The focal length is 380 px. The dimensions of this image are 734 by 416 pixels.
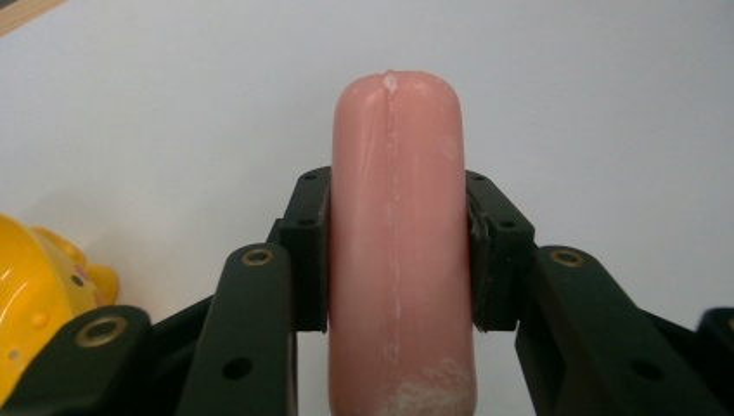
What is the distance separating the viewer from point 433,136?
0.251 ft

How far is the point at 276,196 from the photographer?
8.62 inches

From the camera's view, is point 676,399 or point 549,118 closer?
point 676,399

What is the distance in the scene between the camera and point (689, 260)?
19.7 centimetres

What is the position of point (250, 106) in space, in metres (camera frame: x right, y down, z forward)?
(-0.076, -0.066, 0.243)

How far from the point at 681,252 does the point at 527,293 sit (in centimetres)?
18.1

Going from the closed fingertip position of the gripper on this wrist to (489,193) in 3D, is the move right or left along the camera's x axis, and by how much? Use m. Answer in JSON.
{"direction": "right", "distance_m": 0.025}

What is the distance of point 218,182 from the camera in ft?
0.736

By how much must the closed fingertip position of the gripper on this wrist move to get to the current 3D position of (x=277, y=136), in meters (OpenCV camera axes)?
(-0.060, -0.040, 0.126)

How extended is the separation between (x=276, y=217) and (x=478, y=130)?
0.131 m

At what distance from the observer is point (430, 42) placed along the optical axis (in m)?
0.255

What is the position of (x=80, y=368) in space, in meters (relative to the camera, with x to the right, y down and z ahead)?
(-0.039, 0.022, 0.051)

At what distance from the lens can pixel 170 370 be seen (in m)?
0.063

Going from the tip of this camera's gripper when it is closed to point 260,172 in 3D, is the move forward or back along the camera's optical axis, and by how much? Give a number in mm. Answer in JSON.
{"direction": "forward", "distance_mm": 118}

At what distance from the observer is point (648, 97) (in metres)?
0.232

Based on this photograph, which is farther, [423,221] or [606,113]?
[606,113]

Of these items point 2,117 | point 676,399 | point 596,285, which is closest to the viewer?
point 676,399

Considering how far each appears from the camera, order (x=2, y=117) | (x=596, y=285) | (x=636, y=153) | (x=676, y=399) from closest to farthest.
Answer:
1. (x=676, y=399)
2. (x=596, y=285)
3. (x=636, y=153)
4. (x=2, y=117)

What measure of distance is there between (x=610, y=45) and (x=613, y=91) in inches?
1.43

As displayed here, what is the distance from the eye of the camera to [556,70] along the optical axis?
24.2 centimetres

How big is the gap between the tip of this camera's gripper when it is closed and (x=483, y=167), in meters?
0.131

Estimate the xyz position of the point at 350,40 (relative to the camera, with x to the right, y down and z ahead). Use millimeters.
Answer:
(-12, -116, 259)

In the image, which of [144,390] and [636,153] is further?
[636,153]

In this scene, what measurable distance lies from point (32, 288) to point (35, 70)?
0.572 ft

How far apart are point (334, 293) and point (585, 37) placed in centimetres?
26.5

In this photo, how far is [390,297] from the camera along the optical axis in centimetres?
7.3

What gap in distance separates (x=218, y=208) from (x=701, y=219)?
0.886ft
